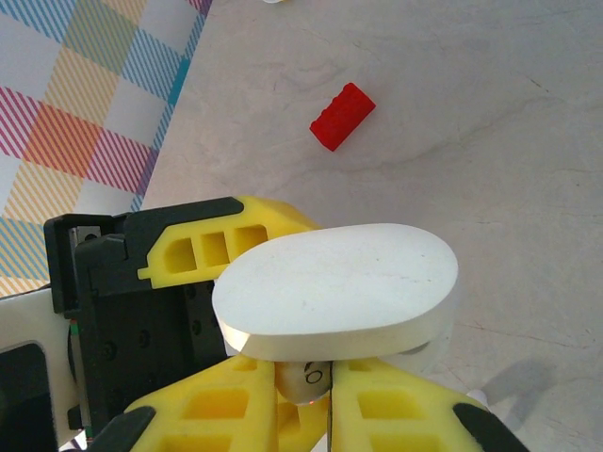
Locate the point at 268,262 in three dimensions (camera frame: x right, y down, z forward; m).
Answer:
(-0.007, 0.009, 0.098)

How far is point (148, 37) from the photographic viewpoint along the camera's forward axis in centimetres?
61.1

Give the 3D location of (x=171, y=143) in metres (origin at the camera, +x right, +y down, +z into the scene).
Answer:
(-0.201, -0.134, 0.592)

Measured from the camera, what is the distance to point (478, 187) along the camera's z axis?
29.5 cm

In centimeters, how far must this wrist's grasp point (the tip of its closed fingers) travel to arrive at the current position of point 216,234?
5.0

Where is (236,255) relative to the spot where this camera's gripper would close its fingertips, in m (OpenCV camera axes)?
(-0.021, -0.026, 0.024)

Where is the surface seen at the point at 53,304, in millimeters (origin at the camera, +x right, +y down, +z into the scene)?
(-84, 27, 127)

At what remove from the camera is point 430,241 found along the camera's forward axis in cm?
9.6

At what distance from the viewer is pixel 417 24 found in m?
0.362

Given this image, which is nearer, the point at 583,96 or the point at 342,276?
the point at 342,276

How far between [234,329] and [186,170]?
1.666ft

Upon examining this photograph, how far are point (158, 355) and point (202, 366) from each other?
22 mm

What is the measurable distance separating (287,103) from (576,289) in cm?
34.4

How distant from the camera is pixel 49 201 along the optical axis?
56.1 cm

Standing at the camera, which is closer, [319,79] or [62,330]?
[62,330]

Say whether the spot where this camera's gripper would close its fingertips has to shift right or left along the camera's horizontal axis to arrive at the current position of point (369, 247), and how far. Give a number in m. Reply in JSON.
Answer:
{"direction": "right", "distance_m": 0.018}

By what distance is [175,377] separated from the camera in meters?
0.146

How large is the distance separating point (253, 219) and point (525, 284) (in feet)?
0.760

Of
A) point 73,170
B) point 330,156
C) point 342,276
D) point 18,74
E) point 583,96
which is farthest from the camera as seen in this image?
point 73,170

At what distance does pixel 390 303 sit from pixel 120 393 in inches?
3.91

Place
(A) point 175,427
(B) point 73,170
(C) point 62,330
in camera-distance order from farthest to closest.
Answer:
(B) point 73,170
(C) point 62,330
(A) point 175,427

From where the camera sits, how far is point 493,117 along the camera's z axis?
29.9cm

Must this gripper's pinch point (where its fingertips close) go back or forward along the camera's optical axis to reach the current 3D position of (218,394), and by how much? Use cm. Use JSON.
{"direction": "back", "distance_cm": 2.2}

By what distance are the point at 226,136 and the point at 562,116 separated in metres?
0.380

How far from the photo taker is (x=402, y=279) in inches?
3.29

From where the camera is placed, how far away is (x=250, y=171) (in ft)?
1.523

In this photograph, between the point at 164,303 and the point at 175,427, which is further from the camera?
the point at 164,303
